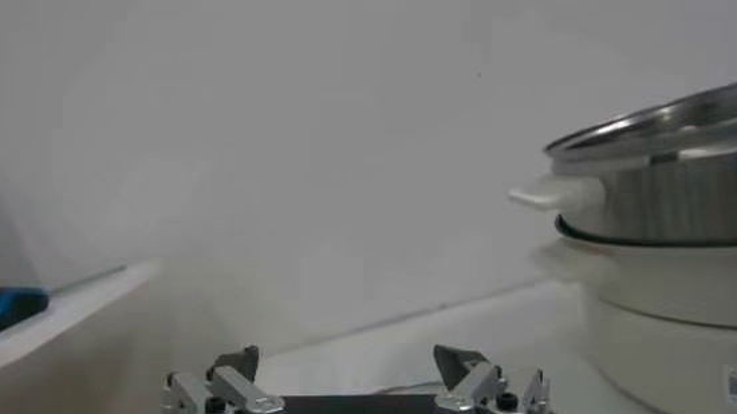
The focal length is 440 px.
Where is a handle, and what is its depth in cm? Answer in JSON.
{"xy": [566, 194], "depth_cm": 32.5}
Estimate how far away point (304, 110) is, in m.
0.644
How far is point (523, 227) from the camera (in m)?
0.661
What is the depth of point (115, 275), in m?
0.588
